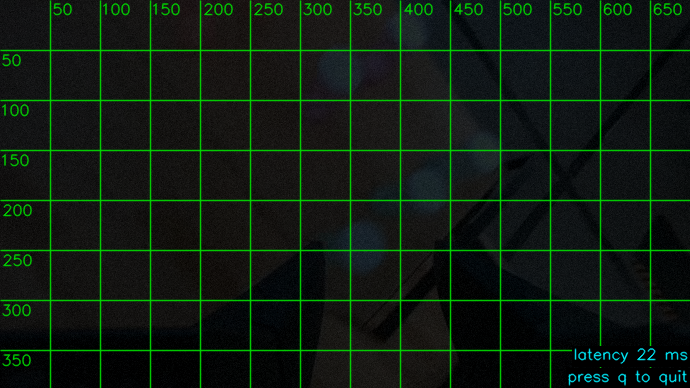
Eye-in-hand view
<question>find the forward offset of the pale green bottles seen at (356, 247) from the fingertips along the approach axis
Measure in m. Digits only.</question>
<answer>0.075</answer>
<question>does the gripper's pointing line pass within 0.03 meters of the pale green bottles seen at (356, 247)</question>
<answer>no</answer>
